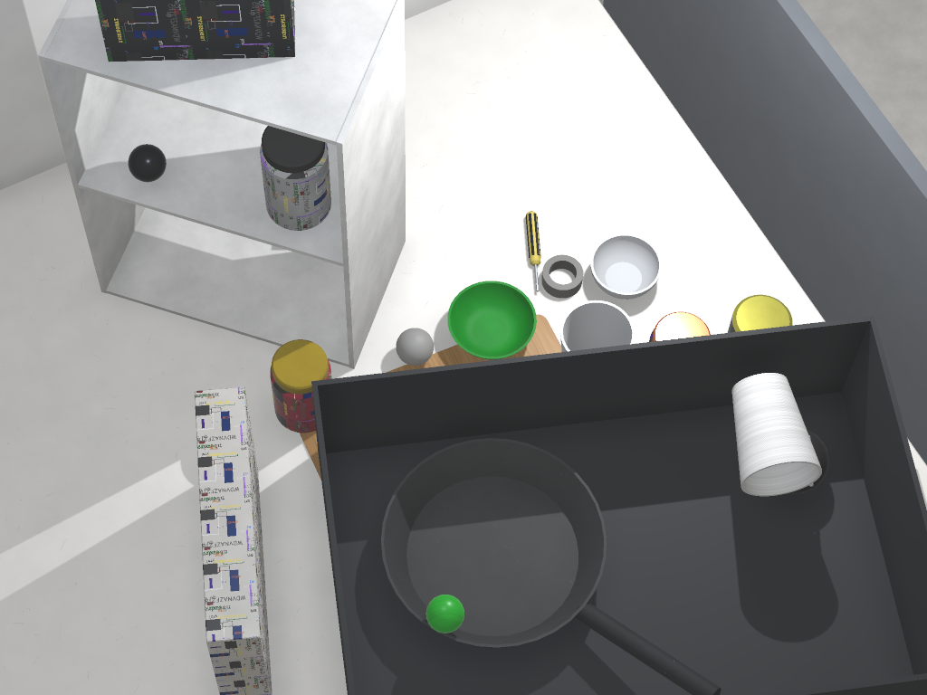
Q1. From where this photo was taken, how far away is the bowl at <625, 266>? Answer in m. Tell me briefly.
A1. The bowl at <625, 266> sits about 2.41 m away.

Q2. Range to the ball at <415, 347>? Answer in m. Tell me briefly.
A2. Estimated at 2.31 m.

Q3. Determine the distance from the bowl at <625, 266> to the ball at <415, 347>. Answer in m. Tell me briefly.
A3. Estimated: 0.28 m.

Q4. Give an estimate of the distance between pixel <604, 43> and pixel <424, 611>. Answer in m. Tell me briefly.
A4. roughly 0.79 m

